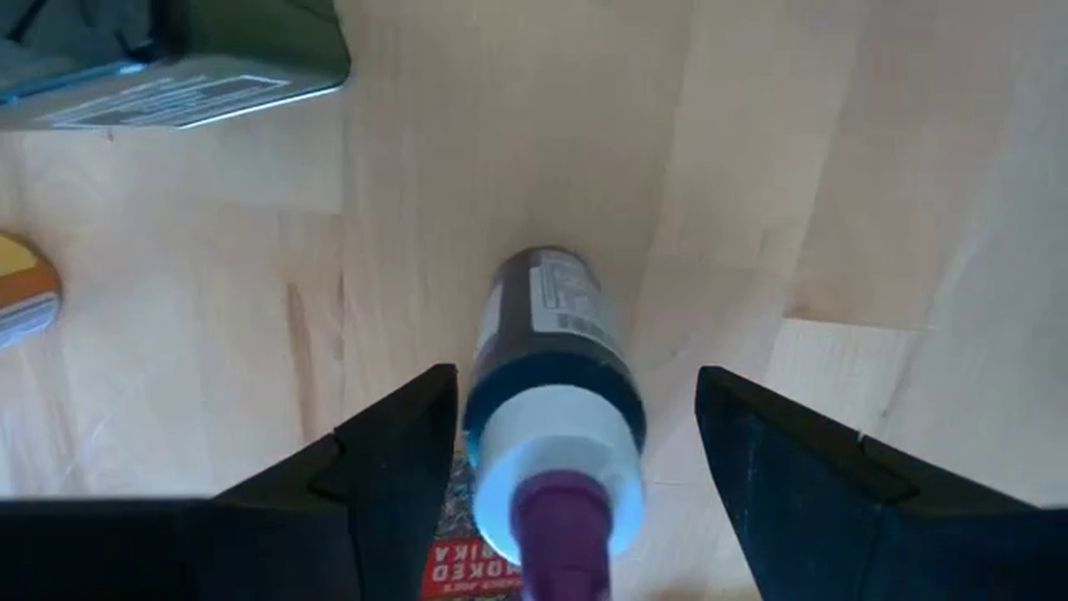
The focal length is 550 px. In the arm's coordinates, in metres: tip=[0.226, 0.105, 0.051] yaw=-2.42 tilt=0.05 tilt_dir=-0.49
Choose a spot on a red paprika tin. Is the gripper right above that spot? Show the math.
Red paprika tin: at (459, 560)
Going straight down, the gripper lands at: (585, 390)
Error right in the picture ~ -0.030 m
Error up in the picture ~ -0.061 m
Picture right, in the arm's axes = (cos(yaw), sin(yaw)) = (cos(-2.42), sin(-2.42)) = (-0.751, -0.661)
Picture up, in the arm's axes = (-sin(yaw), cos(yaw)) = (0.661, -0.751)
Move = error right * picture right + error up * picture up = -0.030 * (-0.751, -0.661) + (-0.061) * (0.661, -0.751) = (-0.018, 0.066) m
Goal = tip + move = (0.226, 0.105) + (-0.018, 0.066) = (0.208, 0.171) m
Distance to move = sqrt((-0.018)**2 + 0.066**2) = 0.068 m
Lined up (within 0.02 m)? 0.068 >= 0.02, so no
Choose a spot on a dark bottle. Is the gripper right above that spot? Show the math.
Dark bottle: at (543, 326)
Going straight down, the gripper lands at: (585, 390)
Error right in the picture ~ -0.009 m
Error up in the picture ~ 0.013 m
Picture right, in the arm's axes = (cos(yaw), sin(yaw)) = (cos(-2.42), sin(-2.42)) = (-0.751, -0.661)
Picture up, in the arm's axes = (-sin(yaw), cos(yaw)) = (0.661, -0.751)
Move = error right * picture right + error up * picture up = -0.009 * (-0.751, -0.661) + 0.013 * (0.661, -0.751) = (0.015, -0.004) m
Goal = tip + move = (0.226, 0.105) + (0.015, -0.004) = (0.241, 0.101) m
Distance to move = sqrt(0.015**2 + (-0.004)**2) = 0.016 m
Lined up (within 0.02 m)? 0.016 < 0.02, so yes
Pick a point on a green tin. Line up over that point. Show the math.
Green tin: at (169, 69)
Going straight down, the gripper lands at: (585, 390)
Error right in the picture ~ -0.067 m
Error up in the picture ~ 0.059 m
Picture right, in the arm's axes = (cos(yaw), sin(yaw)) = (cos(-2.42), sin(-2.42)) = (-0.751, -0.661)
Picture up, in the arm's axes = (-sin(yaw), cos(yaw)) = (0.661, -0.751)
Move = error right * picture right + error up * picture up = -0.067 * (-0.751, -0.661) + 0.059 * (0.661, -0.751) = (0.089, 0.000) m
Goal = tip + move = (0.226, 0.105) + (0.089, 0.000) = (0.315, 0.105) m
Distance to move = sqrt(0.089**2 + 0.000**2) = 0.089 m
Lined up before moving (within 0.02 m)? 0.089 >= 0.02, so no
